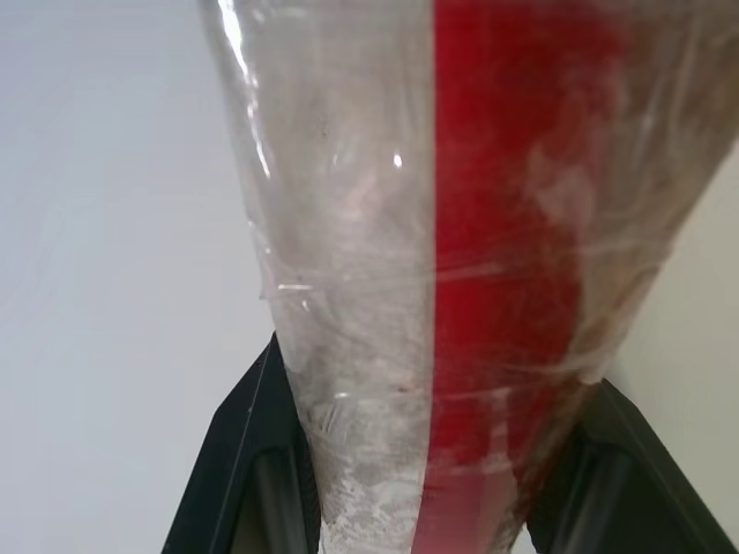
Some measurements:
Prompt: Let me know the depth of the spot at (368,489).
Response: 6.8 cm.

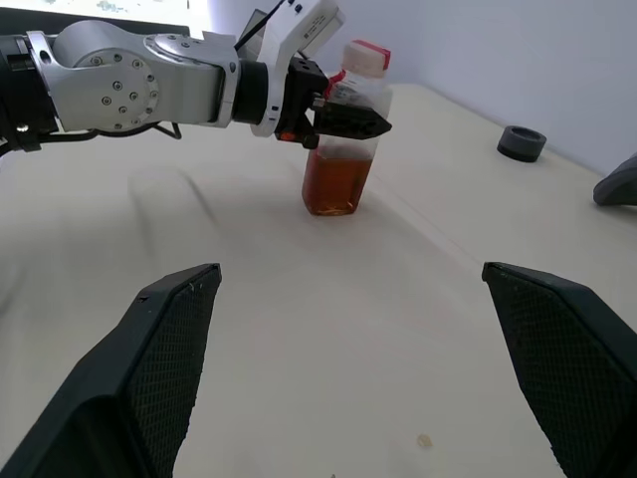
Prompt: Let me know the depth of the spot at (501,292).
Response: 9.6 cm.

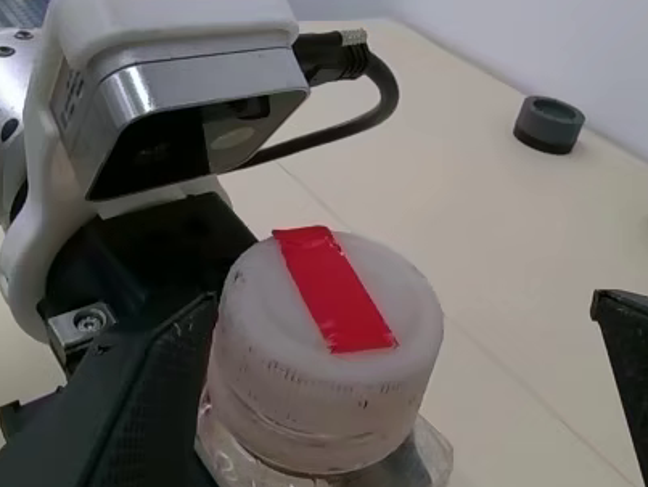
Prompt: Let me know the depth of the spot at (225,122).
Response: 12.7 cm.

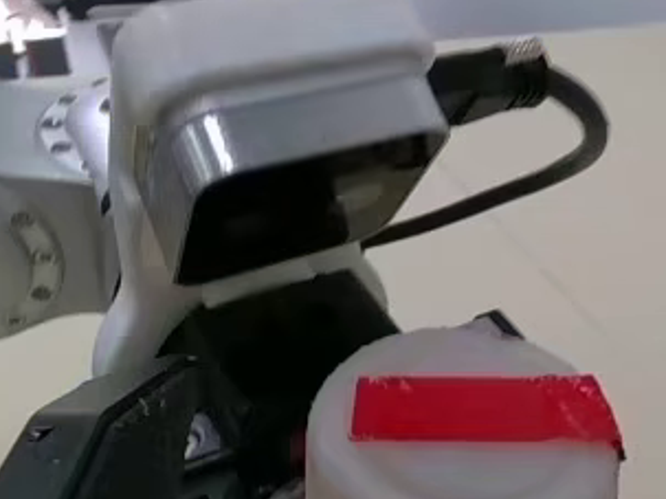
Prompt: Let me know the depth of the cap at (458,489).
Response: 9.2 cm.

